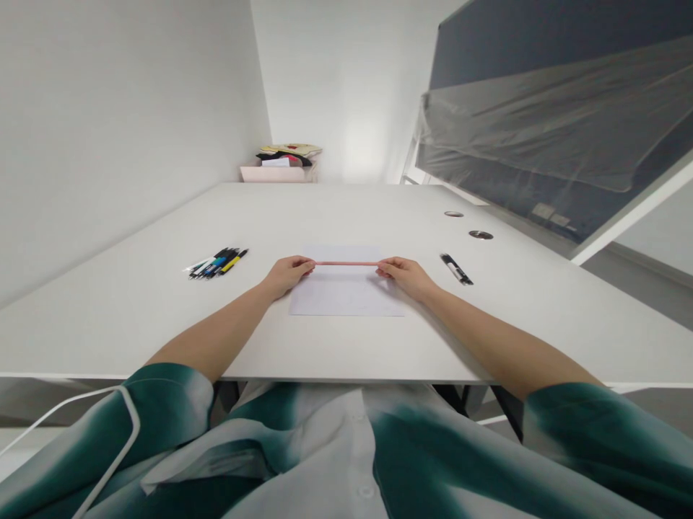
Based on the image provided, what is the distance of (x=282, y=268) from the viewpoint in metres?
0.425

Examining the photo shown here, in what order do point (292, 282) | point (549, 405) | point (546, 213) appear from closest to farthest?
point (549, 405) < point (292, 282) < point (546, 213)

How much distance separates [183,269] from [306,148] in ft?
6.549

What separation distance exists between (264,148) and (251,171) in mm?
598

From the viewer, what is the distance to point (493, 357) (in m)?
0.317

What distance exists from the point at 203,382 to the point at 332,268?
35.5cm

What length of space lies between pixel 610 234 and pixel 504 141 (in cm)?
58.1

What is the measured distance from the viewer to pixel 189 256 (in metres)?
0.536

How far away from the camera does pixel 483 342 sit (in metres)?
0.331

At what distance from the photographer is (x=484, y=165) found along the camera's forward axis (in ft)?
3.526

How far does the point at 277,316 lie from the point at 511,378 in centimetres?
34.3

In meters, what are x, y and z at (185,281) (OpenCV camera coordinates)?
(-0.353, 0.064, 0.460)

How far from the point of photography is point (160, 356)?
0.248 metres

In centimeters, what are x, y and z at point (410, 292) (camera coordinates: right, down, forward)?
(11.7, 8.4, 43.4)

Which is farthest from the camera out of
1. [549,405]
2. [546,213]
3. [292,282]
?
[546,213]

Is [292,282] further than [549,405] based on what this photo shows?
Yes

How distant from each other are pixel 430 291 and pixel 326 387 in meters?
0.270

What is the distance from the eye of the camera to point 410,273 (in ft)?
1.449

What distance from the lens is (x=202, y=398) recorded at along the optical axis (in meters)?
0.240

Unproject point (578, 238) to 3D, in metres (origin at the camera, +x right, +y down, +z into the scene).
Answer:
(0.686, -0.084, 0.737)

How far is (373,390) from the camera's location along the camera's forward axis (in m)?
0.355
